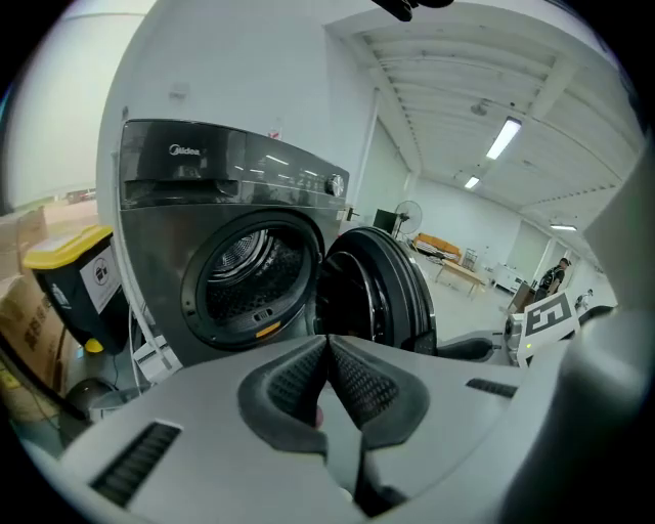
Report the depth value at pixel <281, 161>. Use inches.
around 12.1 in

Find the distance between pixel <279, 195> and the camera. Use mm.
around 339 mm

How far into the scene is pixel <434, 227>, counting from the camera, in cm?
around 447.7 cm

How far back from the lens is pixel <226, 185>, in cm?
around 24.3 cm

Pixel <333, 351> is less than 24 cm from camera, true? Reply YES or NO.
YES

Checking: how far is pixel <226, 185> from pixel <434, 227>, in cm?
around 580.1 cm

